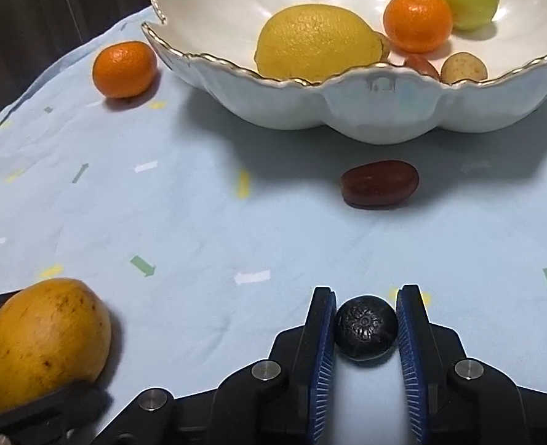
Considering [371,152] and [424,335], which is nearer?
[424,335]

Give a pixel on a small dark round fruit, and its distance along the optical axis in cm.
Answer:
(367, 326), 11.3 cm

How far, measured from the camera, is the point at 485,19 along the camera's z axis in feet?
0.660

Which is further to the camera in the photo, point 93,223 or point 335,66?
point 93,223

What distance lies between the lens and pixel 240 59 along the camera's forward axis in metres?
0.235

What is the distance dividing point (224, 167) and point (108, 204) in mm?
67

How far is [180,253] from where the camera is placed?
163 millimetres

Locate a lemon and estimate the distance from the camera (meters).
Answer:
(319, 41), 0.155 meters

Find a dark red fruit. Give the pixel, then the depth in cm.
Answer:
[379, 183], 15.1 cm

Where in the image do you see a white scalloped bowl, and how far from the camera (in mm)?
[377,118], 126 mm

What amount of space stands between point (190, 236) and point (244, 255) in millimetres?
29

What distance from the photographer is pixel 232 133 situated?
202mm

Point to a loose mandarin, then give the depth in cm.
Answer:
[124, 69], 22.1 cm

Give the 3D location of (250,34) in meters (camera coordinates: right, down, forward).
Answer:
(-0.022, -0.135, 0.252)

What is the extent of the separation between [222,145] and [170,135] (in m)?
0.038

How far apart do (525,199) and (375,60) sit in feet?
0.321

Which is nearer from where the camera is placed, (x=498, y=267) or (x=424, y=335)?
(x=424, y=335)

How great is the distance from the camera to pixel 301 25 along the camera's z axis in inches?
6.17

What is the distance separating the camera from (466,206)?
14.9cm

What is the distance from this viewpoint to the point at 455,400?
6.8 centimetres

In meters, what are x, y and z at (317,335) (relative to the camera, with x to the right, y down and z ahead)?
(0.011, 0.030, 0.096)

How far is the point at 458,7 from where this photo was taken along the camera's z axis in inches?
7.96
